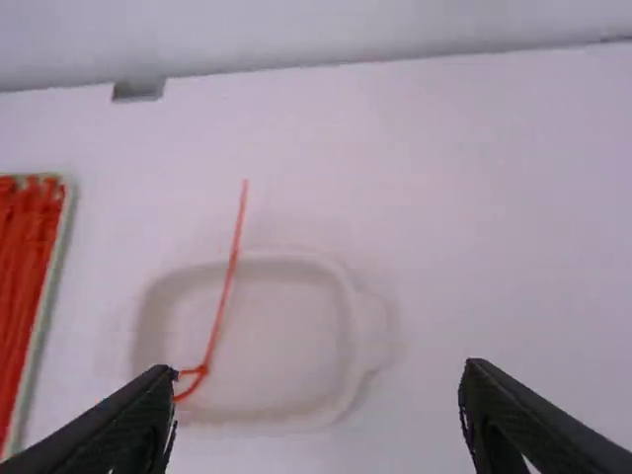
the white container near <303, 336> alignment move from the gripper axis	left 1.4cm, then down 15.5cm
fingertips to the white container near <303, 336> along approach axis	20.5cm
